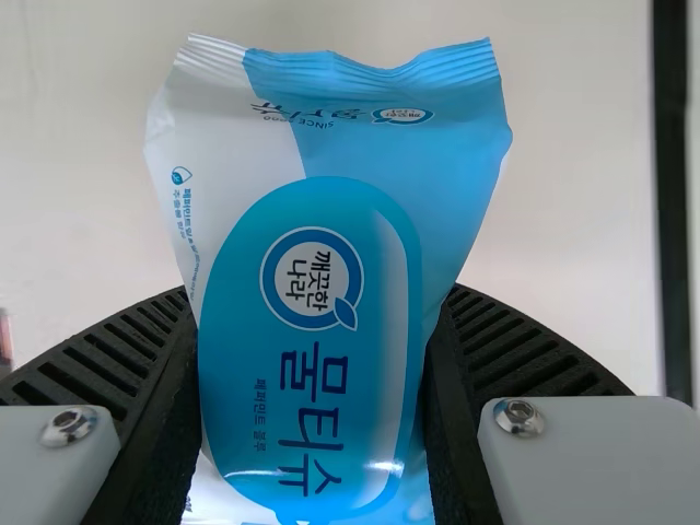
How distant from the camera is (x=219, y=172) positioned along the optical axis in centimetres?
8.6

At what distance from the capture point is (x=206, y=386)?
0.086 metres

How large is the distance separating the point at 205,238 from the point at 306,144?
28 mm

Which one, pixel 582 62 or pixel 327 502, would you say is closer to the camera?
pixel 327 502

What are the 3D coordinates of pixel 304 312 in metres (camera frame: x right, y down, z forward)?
(-0.009, 0.010, 0.083)

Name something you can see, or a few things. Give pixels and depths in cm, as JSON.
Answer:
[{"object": "blue-and-white wet wipes pack", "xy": [316, 273], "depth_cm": 8.3}]

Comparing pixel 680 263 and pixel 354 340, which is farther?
pixel 680 263

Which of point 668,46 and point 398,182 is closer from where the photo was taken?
point 398,182

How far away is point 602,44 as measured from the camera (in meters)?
0.228

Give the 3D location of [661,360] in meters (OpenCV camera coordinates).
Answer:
(0.174, 0.055, 0.238)

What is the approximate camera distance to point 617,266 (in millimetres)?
236

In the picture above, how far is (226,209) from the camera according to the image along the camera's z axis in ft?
0.281

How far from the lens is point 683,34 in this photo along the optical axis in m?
0.225

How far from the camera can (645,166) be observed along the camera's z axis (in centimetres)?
23.1

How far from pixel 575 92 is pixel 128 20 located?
25.7cm

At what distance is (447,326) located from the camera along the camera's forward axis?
0.092 metres

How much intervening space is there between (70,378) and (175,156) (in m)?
0.046

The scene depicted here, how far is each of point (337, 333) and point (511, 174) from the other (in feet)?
0.620
